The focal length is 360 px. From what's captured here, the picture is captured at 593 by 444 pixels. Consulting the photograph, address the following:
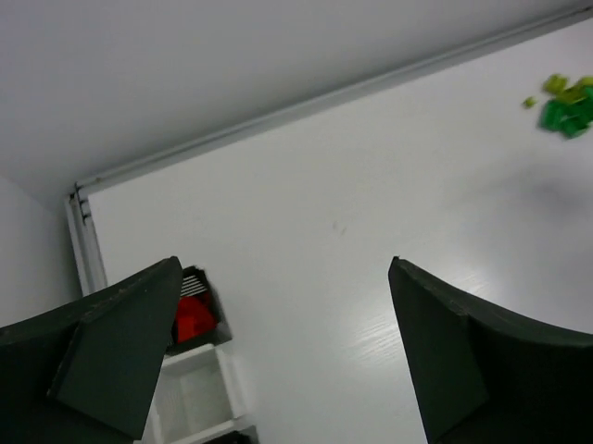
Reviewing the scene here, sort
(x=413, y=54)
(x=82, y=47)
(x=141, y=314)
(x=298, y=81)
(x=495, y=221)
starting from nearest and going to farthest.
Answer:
1. (x=141, y=314)
2. (x=82, y=47)
3. (x=495, y=221)
4. (x=298, y=81)
5. (x=413, y=54)

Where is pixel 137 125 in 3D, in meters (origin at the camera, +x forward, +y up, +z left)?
(0.567, 0.153, 0.255)

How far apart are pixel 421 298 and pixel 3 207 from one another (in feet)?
1.95

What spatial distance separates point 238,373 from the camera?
0.48 m

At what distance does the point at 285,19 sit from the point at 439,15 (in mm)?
308

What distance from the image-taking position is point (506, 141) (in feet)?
2.10

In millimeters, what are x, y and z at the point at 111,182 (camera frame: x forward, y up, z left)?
(608, 67, 317)

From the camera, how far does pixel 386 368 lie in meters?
0.48

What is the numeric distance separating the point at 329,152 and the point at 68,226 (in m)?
0.48

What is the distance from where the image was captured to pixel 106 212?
22.89 inches

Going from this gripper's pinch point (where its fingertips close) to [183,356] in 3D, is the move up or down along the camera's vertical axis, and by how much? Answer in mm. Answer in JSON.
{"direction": "down", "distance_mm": 127}

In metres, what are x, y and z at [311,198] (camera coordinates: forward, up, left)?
(0.593, 0.039, -0.019)

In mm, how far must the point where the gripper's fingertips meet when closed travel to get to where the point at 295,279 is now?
392

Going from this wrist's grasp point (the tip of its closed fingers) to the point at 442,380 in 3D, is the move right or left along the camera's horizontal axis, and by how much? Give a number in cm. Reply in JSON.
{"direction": "right", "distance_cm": 4.5}

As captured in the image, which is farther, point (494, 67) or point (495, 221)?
point (494, 67)

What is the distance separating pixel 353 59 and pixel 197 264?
1.466 ft

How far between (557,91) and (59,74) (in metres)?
0.82

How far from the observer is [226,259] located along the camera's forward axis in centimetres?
54.9

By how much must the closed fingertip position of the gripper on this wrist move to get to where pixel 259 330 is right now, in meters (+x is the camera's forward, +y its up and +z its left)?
(0.356, -0.133, 0.049)

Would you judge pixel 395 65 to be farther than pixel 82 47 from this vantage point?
Yes

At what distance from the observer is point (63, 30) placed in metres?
0.41

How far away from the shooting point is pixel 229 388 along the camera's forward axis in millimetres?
400

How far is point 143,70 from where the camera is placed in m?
0.49

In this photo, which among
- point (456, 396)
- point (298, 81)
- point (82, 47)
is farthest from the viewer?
point (298, 81)

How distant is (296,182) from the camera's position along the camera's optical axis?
0.60 meters

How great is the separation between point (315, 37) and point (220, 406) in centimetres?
55.5

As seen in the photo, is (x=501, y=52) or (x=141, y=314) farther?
(x=501, y=52)
